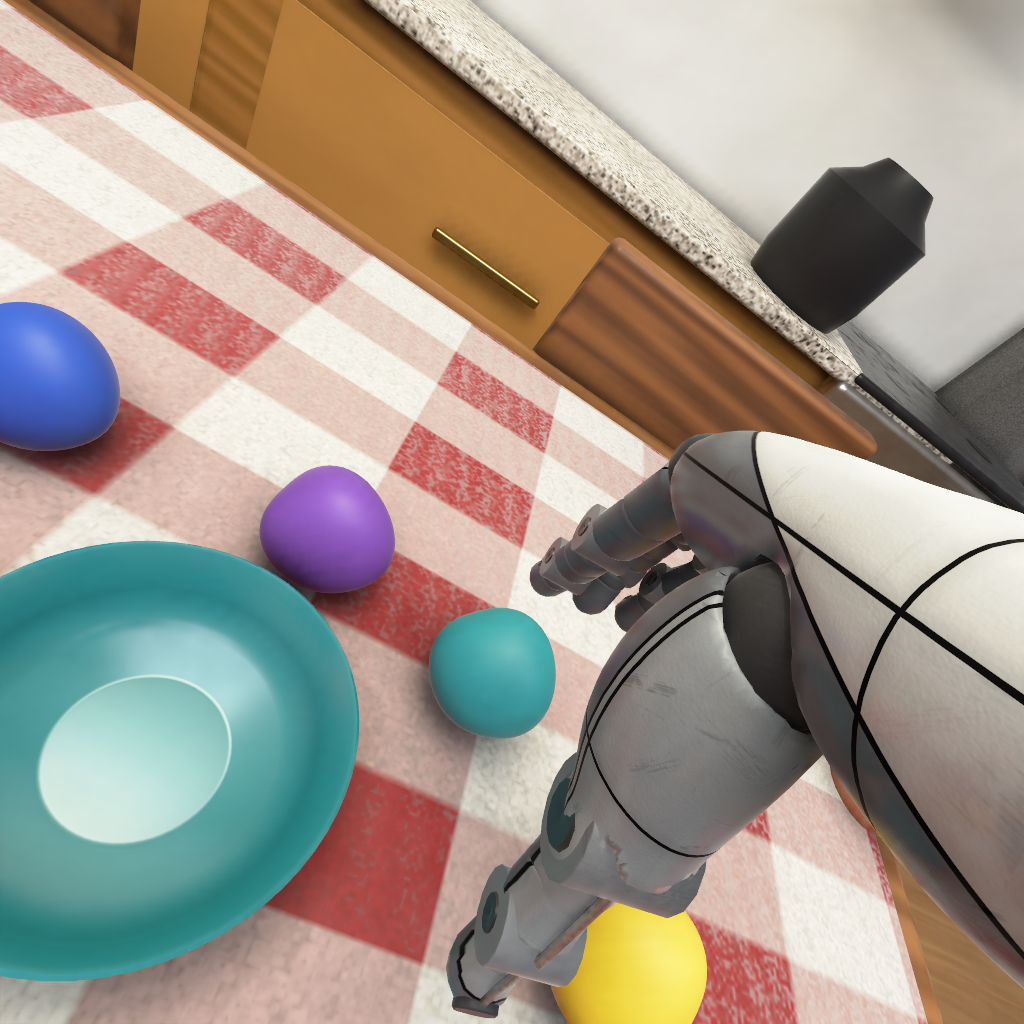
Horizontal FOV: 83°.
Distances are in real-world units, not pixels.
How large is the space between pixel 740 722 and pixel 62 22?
0.823 m

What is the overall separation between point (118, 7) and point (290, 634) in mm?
647

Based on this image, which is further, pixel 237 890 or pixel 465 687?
pixel 465 687

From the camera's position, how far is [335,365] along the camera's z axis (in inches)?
18.03

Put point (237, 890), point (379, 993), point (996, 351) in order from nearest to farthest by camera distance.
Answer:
point (237, 890) → point (379, 993) → point (996, 351)

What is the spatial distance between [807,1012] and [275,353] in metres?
0.546

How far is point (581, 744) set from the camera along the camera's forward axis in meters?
0.100

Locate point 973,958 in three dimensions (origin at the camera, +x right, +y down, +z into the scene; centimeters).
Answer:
(128.3, 124.2, 161.5)

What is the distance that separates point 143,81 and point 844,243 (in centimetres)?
97.1

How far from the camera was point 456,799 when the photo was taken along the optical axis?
30.3cm

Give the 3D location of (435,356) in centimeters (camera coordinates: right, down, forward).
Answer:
(-7.2, -14.6, 54.4)

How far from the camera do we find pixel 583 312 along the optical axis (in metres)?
0.641

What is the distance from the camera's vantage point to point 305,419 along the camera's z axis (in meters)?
0.406

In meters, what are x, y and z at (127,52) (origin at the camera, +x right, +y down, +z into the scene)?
(-0.382, -0.457, 0.577)

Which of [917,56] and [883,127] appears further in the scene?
[883,127]

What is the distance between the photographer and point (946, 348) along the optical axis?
4.558ft

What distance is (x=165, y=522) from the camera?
306 mm

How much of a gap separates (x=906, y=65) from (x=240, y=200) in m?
1.259

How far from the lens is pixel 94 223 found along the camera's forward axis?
1.337ft

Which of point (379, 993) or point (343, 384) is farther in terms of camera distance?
point (343, 384)

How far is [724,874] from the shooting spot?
14.49 inches

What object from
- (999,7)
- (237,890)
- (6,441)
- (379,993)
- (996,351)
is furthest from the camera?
(996,351)

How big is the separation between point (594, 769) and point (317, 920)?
8.45 inches
